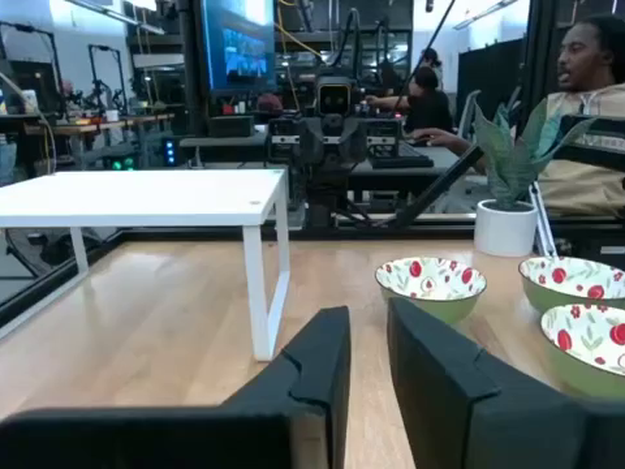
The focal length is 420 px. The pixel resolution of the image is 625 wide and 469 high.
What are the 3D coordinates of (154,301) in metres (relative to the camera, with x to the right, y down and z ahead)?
(-0.203, 0.086, 0.546)

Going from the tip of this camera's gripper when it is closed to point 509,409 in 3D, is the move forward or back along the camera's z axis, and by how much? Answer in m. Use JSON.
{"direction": "back", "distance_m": 0.058}

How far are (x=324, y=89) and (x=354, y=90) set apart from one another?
0.138 ft

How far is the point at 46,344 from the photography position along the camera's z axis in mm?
454

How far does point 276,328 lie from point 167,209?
179 millimetres

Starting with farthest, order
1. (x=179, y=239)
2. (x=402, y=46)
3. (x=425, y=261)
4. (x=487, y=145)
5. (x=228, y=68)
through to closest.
(x=402, y=46) > (x=228, y=68) > (x=179, y=239) > (x=487, y=145) > (x=425, y=261)

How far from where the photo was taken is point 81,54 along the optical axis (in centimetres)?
468.6

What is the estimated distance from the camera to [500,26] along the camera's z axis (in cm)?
417.2

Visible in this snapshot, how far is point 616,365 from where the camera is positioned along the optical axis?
1.200 ft

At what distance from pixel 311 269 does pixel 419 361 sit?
1.849 feet

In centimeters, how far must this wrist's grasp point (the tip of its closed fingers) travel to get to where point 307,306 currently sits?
42.1

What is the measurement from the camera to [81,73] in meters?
4.696

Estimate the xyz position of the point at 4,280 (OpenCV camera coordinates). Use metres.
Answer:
(-1.885, 0.284, 2.604)

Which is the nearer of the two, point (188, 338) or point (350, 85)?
point (188, 338)

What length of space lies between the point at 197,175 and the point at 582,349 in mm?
474

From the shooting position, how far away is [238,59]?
4.030ft

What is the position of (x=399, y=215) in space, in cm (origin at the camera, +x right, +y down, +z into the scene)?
(15.7, -3.4, 76.2)

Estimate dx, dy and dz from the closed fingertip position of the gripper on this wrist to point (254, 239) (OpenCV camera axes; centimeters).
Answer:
(-6.4, -1.6, 26.5)

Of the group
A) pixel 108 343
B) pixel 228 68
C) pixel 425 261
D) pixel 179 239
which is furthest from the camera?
pixel 228 68

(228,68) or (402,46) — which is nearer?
(228,68)

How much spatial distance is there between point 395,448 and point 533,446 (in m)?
0.301

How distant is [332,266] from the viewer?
25.57 inches

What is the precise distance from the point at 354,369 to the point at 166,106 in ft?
16.849

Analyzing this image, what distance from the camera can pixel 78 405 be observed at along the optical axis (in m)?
0.361

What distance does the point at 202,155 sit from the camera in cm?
116.3

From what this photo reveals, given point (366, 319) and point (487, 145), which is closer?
point (366, 319)

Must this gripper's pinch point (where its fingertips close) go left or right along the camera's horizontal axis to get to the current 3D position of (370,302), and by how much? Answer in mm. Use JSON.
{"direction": "right", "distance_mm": 60}
